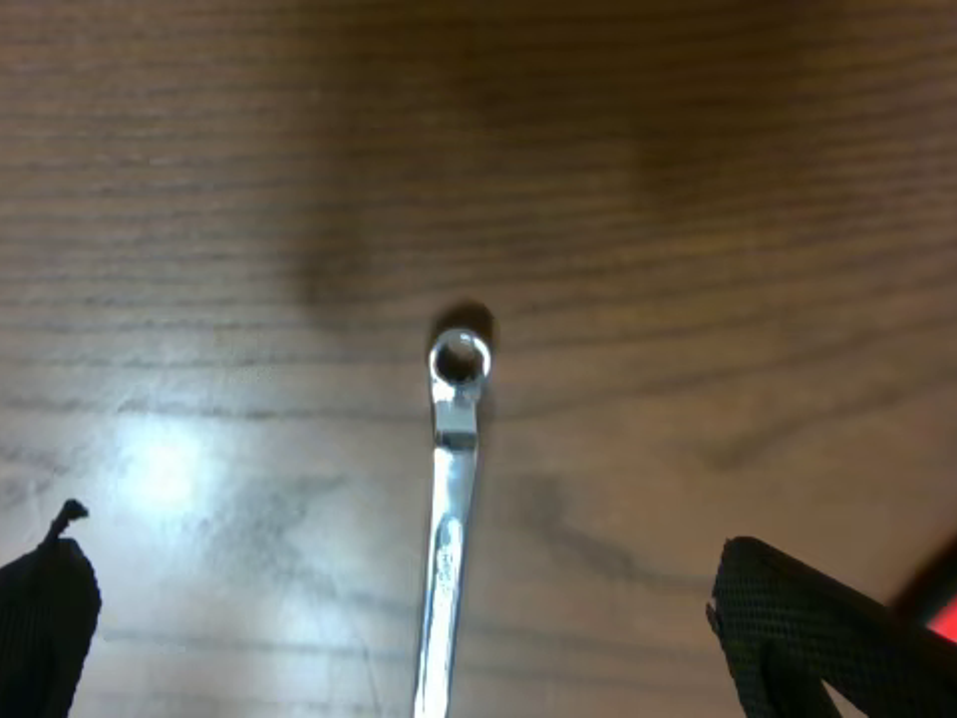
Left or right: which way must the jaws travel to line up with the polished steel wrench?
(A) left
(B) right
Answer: (B) right
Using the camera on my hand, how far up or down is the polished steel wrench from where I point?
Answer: up by 0.3 centimeters
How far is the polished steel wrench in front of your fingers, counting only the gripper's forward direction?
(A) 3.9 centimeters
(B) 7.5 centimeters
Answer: (B) 7.5 centimeters
